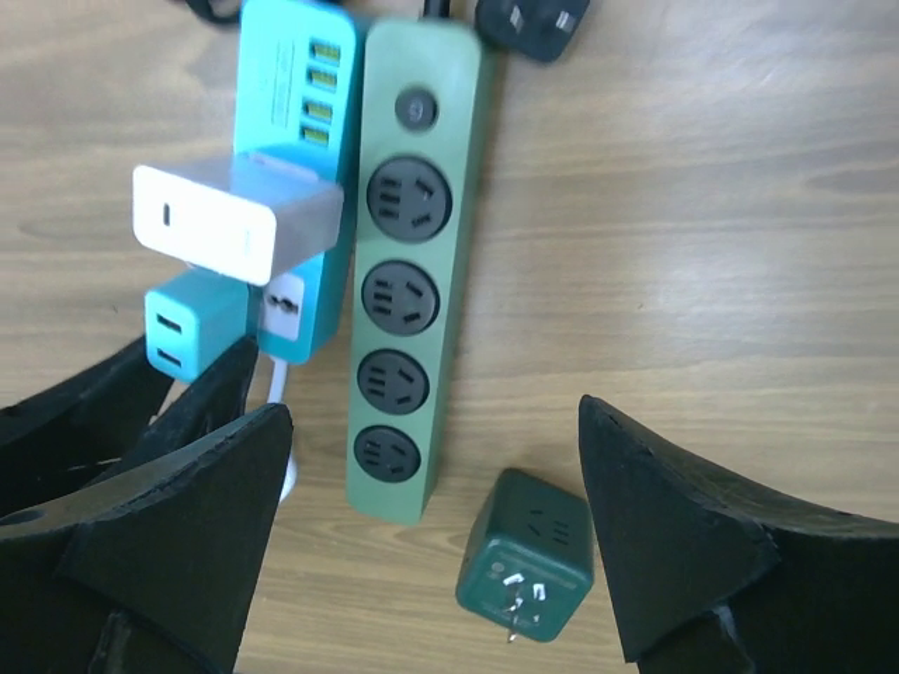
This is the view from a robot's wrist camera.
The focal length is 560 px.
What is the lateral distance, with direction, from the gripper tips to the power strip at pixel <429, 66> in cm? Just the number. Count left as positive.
0.3
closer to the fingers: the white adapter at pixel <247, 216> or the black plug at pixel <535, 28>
white adapter
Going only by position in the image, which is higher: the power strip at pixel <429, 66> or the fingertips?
the power strip at pixel <429, 66>
